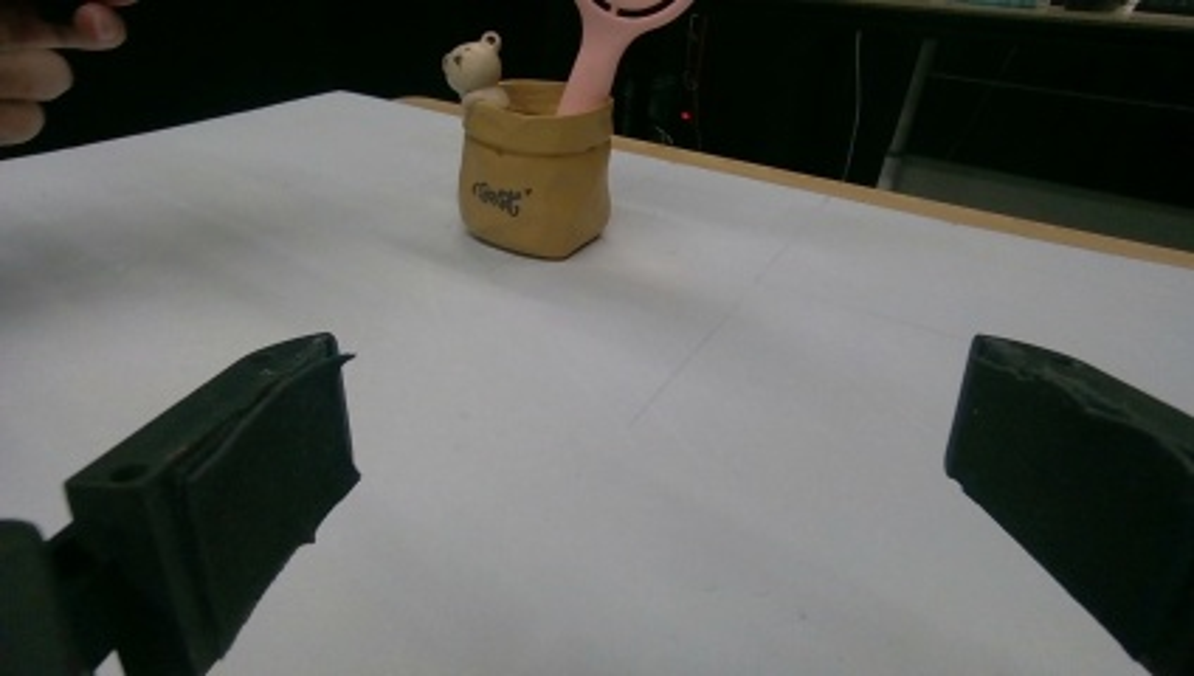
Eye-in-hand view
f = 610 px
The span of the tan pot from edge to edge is 7.6 cm.
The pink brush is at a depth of 30.8 cm.
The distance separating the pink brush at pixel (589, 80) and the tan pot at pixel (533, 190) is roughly 6.2 cm.
